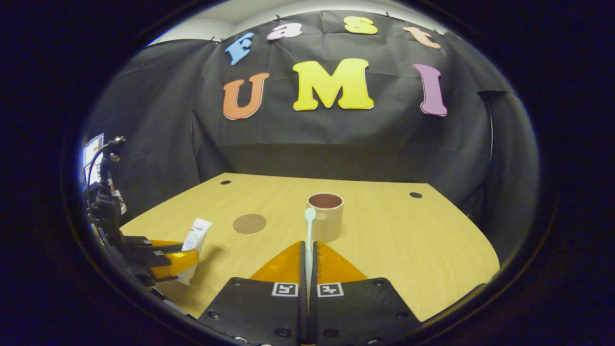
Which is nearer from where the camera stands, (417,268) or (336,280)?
(336,280)

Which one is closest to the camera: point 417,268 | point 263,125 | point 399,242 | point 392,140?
point 417,268

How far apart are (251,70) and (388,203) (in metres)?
1.026

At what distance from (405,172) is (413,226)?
0.366 m

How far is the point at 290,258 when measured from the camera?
0.359 ft

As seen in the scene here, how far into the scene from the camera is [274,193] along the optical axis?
0.573 m

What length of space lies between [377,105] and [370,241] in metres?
0.576

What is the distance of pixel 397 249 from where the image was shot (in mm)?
264

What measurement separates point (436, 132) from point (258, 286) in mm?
779

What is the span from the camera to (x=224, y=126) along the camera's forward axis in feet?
2.476

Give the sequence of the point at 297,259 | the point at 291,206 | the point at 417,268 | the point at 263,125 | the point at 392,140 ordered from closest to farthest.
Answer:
the point at 297,259
the point at 417,268
the point at 291,206
the point at 392,140
the point at 263,125

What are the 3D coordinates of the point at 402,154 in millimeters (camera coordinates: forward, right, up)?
(578, 406, 113)

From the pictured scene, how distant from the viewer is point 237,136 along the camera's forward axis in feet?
2.455

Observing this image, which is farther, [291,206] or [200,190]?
[200,190]

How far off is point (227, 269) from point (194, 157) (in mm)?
908

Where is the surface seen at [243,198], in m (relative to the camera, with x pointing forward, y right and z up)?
(0.529, -0.245, -0.090)

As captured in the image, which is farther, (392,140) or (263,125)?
(263,125)

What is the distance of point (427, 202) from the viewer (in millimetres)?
435

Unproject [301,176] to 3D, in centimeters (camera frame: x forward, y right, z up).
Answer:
(74.1, -3.8, 0.4)

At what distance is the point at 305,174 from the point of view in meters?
0.732

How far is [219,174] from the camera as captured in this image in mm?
865

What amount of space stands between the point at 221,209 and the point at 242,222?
0.128m

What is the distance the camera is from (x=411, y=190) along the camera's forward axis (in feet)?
1.781
